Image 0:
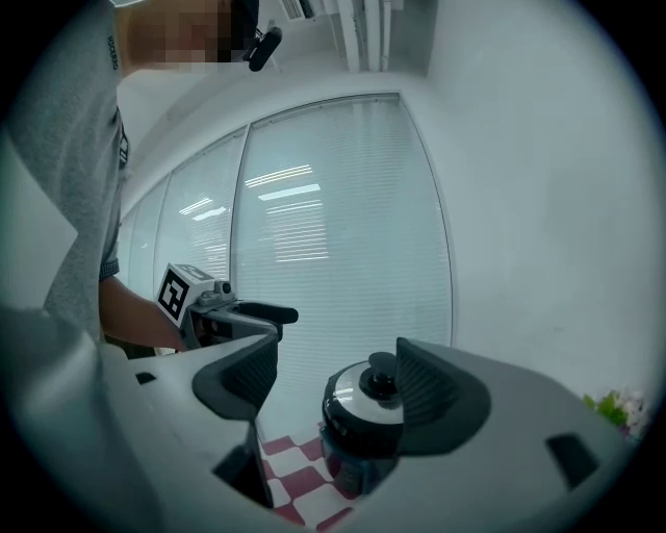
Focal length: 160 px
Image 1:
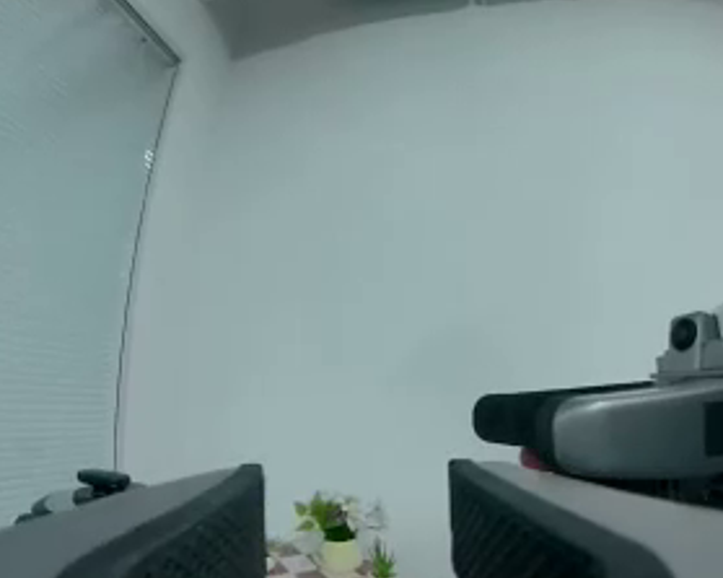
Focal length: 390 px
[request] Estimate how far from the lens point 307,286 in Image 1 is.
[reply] 121.0 cm
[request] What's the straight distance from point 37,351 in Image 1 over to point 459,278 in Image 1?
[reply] 111.6 cm
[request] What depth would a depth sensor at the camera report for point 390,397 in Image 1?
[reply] 106.8 cm
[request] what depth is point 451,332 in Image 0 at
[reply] 54.9 cm
